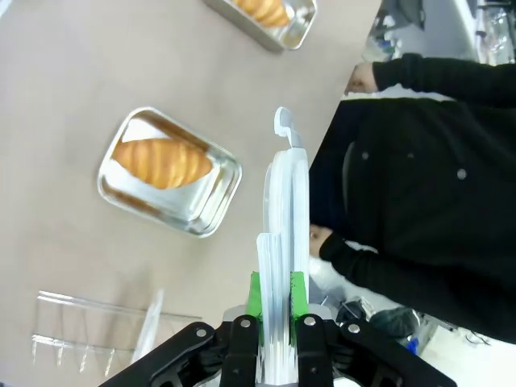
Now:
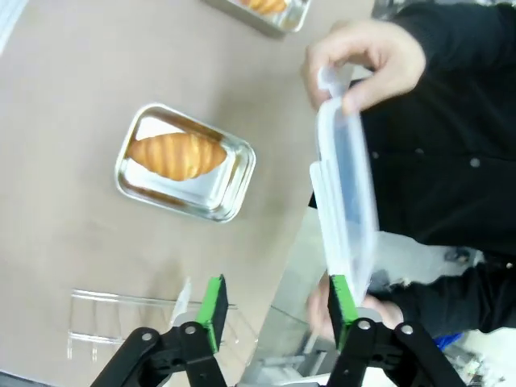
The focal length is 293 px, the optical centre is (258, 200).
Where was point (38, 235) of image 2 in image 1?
[9, 230]
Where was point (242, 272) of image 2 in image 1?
[214, 287]
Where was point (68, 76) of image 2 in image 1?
[59, 64]
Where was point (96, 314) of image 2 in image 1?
[62, 318]
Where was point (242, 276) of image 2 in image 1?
[214, 290]
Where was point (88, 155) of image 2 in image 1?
[69, 151]
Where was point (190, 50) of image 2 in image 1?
[189, 54]
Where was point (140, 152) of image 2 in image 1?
[126, 155]
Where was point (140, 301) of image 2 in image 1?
[109, 309]
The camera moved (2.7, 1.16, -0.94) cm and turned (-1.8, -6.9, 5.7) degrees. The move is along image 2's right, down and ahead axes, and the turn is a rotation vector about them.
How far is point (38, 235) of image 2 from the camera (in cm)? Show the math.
Match in image 1: (9, 230)
Lens distortion: too large to triangulate
Depth ≈ 34.7 cm
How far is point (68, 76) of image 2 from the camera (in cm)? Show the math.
Match in image 1: (59, 64)
Lens distortion: too large to triangulate
Depth ≈ 32.6 cm
